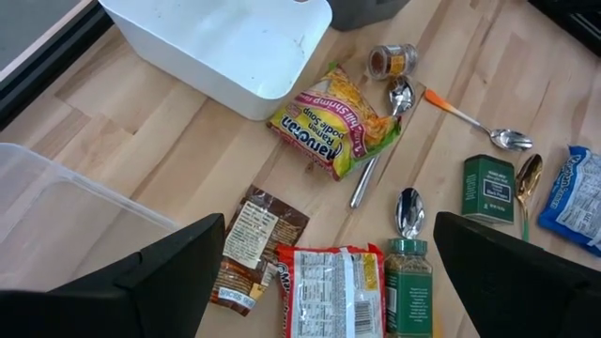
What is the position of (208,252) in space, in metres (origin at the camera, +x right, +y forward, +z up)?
(-0.029, 0.092, -0.024)

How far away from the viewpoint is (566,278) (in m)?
0.06

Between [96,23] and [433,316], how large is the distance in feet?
1.66

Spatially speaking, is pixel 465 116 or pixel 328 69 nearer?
pixel 328 69

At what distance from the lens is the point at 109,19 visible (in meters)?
0.34

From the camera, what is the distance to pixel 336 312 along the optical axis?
30.0cm

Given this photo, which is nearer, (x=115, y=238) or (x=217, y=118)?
(x=115, y=238)

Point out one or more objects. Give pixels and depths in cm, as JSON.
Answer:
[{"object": "yellow ramen packet", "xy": [334, 118], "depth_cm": 31.7}]

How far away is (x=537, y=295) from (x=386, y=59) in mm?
364

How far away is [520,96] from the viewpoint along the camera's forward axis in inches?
18.73

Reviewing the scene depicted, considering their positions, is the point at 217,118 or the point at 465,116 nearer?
the point at 217,118

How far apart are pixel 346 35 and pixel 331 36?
0.94 inches

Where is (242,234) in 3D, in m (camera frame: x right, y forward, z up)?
(-0.063, 0.317, -0.065)

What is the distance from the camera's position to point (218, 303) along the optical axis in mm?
282

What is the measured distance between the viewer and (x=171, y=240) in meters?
0.08

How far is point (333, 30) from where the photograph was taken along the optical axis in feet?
1.36

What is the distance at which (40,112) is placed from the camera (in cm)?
30.5

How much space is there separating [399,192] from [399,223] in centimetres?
4.3
